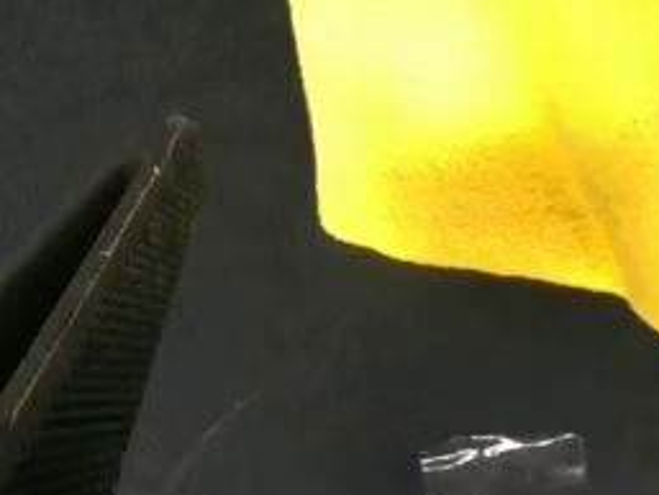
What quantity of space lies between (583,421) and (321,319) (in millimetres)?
100

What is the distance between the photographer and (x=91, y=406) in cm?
9.4

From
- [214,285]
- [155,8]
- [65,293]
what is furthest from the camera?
[214,285]

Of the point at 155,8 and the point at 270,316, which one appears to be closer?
the point at 155,8

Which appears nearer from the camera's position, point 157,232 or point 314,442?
point 157,232

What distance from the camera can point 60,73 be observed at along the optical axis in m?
0.231

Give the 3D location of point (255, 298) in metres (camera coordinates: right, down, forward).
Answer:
(-0.022, 0.016, 0.263)

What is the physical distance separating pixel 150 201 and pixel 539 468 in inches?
8.80

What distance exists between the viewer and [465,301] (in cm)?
26.1

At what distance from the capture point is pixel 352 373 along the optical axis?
0.275m

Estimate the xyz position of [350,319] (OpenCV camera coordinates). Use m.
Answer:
(0.007, 0.023, 0.265)

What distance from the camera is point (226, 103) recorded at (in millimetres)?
234

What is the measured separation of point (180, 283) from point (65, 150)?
0.051 meters

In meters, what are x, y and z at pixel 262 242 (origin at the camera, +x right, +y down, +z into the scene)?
(-0.019, -0.002, 0.253)

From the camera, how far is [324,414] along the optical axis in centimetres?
28.3

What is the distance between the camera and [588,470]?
0.959 ft

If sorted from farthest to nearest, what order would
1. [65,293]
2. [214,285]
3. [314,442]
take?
[314,442], [214,285], [65,293]

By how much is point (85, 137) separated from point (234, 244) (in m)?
0.051

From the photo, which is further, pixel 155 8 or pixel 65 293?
pixel 155 8

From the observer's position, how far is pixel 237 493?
0.300m

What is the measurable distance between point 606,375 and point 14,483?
231 millimetres

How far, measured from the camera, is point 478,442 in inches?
11.30
